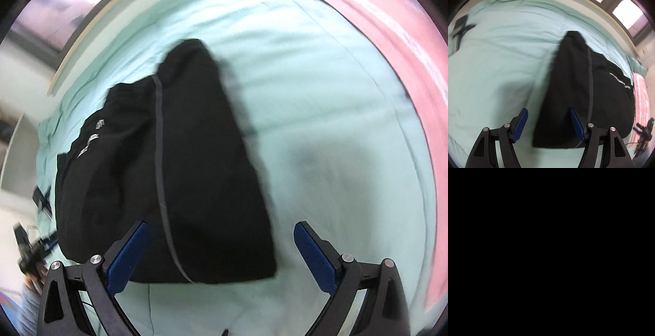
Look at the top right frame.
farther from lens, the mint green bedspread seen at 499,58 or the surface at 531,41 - The surface at 531,41
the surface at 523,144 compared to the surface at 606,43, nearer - The surface at 523,144
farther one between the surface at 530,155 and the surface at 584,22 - The surface at 584,22
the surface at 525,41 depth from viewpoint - 0.217 meters
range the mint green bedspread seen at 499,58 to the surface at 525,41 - 0.098 meters
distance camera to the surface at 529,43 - 0.220 meters
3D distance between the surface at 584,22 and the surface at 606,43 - 0.246 meters
